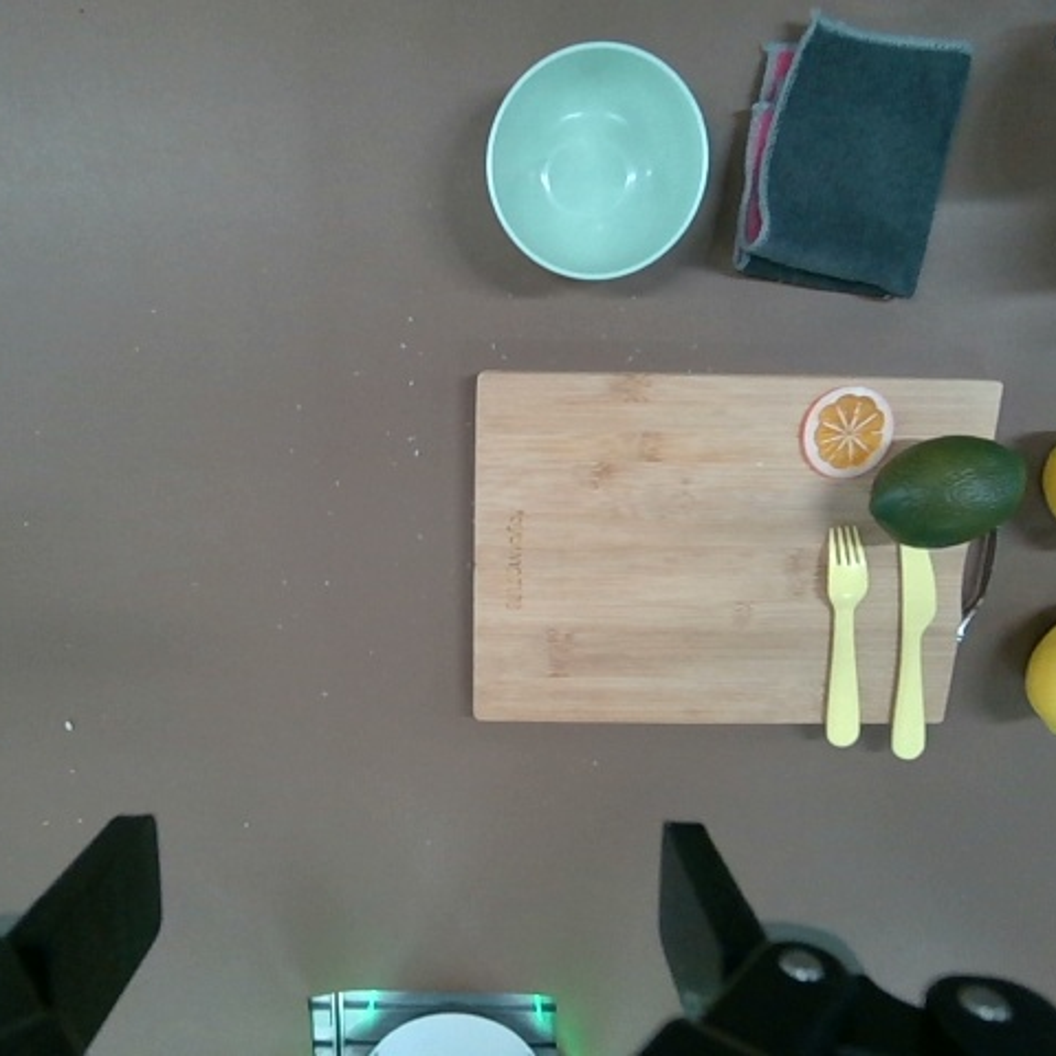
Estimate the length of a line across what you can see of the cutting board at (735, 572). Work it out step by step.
Physical span ≈ 23.6 cm
Endpoints: (733, 721), (738, 376)
Span in the image = √((738 − 733)² + (721 − 376)²) = 345 px
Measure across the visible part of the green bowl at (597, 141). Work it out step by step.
Physical span ≈ 11.9 cm
Endpoints: (487, 160), (707, 160)
Span in the image = 707 − 487 = 220 px
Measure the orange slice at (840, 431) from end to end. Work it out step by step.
Physical span ≈ 5.6 cm
Endpoints: (801, 431), (892, 431)
Span in the image = 892 − 801 = 91 px
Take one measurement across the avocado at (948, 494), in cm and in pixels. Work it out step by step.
Physical span ≈ 6.3 cm
Endpoints: (935, 438), (961, 543)
Span in the image = √((961 − 935)² + (543 − 438)²) = 108 px
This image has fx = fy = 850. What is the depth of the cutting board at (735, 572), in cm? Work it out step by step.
Distance from the camera = focal length × physical span / span in the image = 850 × 23.6 / 345 = 58.1 cm
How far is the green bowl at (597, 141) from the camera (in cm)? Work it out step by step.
Distance from the camera = focal length × physical span / span in the image = 850 × 11.9 / 220 = 46.0 cm
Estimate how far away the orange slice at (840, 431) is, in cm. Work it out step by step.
Distance from the camera = focal length × physical span / span in the image = 850 × 5.6 / 91 = 52.3 cm
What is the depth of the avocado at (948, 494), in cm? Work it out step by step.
Distance from the camera = focal length × physical span / span in the image = 850 × 6.3 / 108 = 49.6 cm
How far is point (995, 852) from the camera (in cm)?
63.0
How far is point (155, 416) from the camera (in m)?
0.550
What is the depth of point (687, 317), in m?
0.530
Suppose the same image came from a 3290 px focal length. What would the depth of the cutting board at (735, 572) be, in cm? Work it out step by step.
Distance from the camera = focal length × physical span / span in the image = 3290 × 23.6 / 345 = 225.1 cm
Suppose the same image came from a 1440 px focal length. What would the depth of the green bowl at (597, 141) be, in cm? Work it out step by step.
Distance from the camera = focal length × physical span / span in the image = 1440 × 11.9 / 220 = 77.9 cm
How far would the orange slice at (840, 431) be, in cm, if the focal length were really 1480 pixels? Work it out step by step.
Distance from the camera = focal length × physical span / span in the image = 1480 × 5.6 / 91 = 91.1 cm
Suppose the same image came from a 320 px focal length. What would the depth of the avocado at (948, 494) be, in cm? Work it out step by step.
Distance from the camera = focal length × physical span / span in the image = 320 × 6.3 / 108 = 18.7 cm
